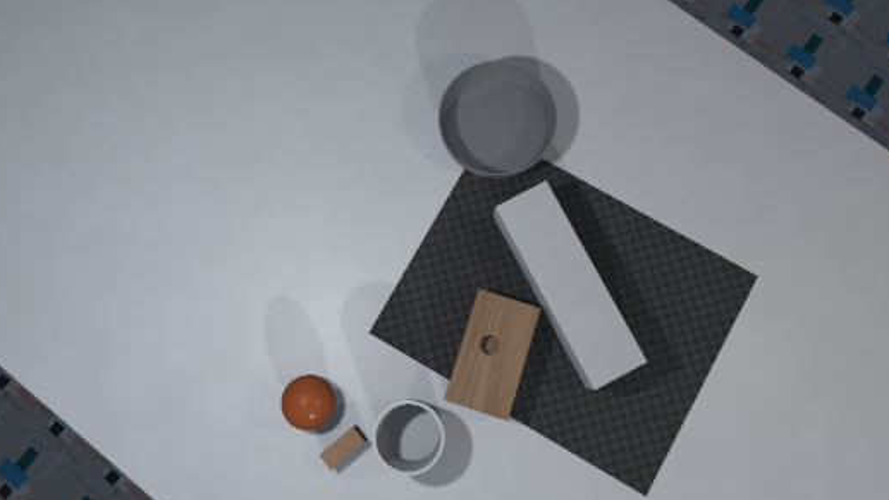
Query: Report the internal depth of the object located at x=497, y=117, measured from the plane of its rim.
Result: 5.1 cm
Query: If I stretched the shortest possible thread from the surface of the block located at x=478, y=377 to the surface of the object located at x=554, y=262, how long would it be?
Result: 0.7 cm
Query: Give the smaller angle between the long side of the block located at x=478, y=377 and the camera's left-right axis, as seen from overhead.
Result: 72 degrees
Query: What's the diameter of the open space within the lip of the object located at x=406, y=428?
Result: 7.4 cm
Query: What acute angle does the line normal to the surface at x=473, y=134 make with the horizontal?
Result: 90 degrees
